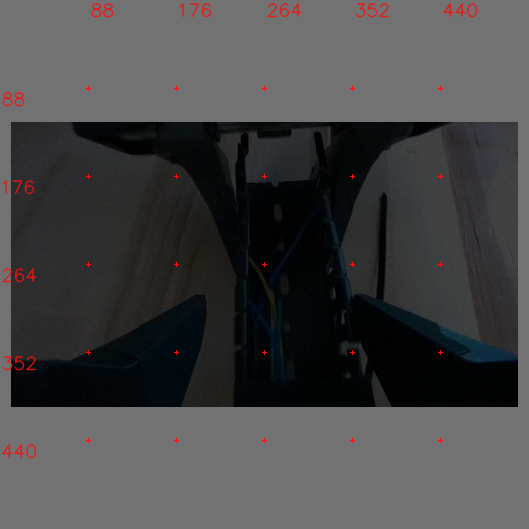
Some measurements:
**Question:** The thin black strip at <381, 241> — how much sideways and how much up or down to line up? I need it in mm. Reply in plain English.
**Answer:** Go 65 mm to the right and 12 mm up.

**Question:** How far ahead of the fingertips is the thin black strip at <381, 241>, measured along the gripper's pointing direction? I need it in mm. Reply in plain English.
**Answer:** The thin black strip at <381, 241>: 64 mm.

